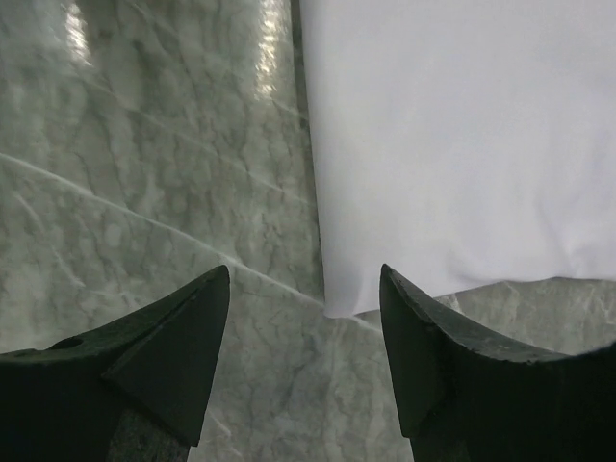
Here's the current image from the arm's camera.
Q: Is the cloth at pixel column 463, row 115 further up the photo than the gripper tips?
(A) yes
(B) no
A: (A) yes
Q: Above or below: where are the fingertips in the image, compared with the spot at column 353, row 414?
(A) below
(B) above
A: (B) above
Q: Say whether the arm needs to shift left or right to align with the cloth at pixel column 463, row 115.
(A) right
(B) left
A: (A) right
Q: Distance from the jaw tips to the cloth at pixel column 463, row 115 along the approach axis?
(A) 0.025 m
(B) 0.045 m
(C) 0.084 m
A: (C) 0.084 m
